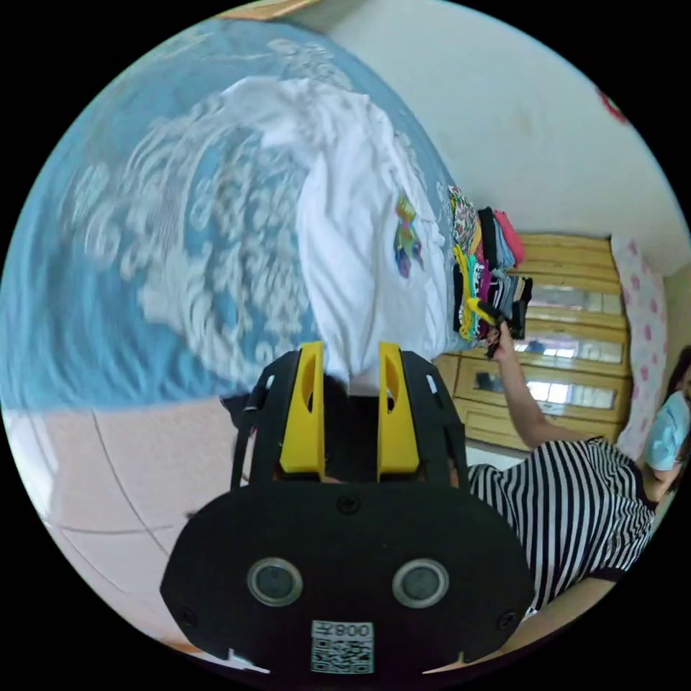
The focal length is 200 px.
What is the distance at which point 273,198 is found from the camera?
0.675ft

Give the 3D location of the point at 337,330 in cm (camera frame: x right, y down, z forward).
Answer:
(-1.7, -3.3, 29.5)

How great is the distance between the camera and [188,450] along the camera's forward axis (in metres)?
0.642

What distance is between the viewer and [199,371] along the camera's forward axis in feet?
0.570

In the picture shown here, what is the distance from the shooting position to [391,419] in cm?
7.7

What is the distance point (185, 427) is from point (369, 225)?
942mm

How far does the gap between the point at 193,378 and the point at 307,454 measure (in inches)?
7.06

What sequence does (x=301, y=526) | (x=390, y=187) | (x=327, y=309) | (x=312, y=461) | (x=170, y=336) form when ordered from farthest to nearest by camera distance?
(x=390, y=187), (x=327, y=309), (x=170, y=336), (x=312, y=461), (x=301, y=526)

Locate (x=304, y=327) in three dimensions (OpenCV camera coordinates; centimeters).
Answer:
(-6.0, -3.3, 26.6)

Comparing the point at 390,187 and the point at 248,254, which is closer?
the point at 248,254

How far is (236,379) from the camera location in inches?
8.31

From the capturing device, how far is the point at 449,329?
2.810 feet

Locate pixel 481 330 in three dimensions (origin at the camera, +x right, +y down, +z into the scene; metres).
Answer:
(0.633, -0.104, 0.844)

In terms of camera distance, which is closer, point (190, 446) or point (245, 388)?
point (245, 388)

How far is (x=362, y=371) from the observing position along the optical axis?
1.240 ft

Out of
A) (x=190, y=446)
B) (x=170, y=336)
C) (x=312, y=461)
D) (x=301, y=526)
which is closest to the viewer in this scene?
(x=301, y=526)

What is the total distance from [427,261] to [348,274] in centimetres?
38.1

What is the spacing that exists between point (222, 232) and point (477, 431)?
7.576 feet

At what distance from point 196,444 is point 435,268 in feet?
3.805

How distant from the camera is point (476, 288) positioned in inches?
32.02

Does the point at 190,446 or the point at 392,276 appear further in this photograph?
the point at 190,446

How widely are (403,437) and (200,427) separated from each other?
93.3 centimetres

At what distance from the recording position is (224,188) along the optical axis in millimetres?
157
